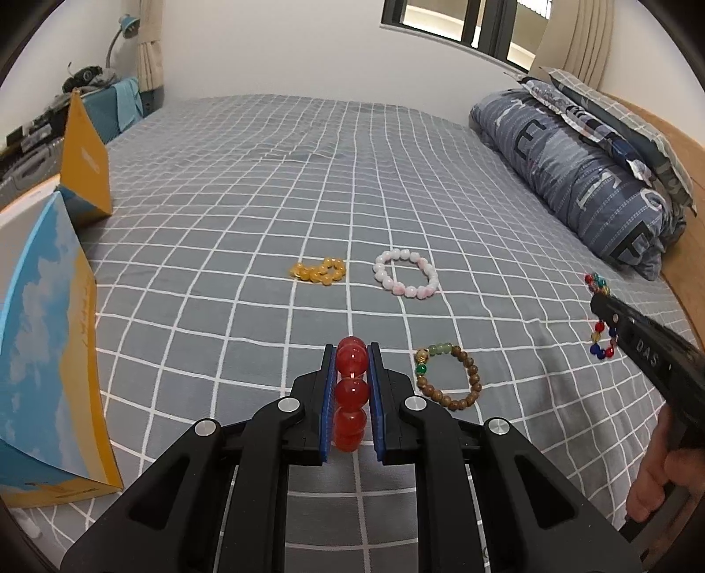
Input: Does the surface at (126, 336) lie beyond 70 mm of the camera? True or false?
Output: true
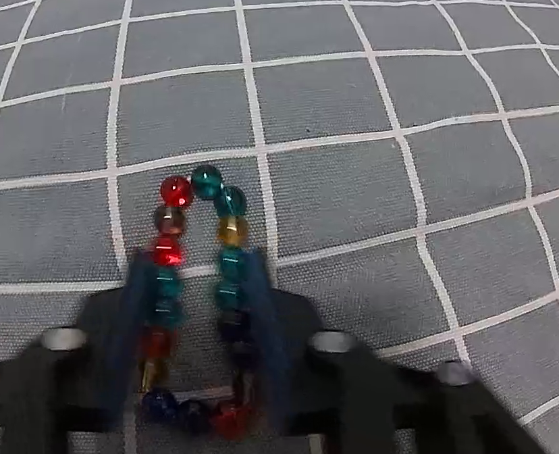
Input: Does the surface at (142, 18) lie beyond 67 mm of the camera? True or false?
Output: true
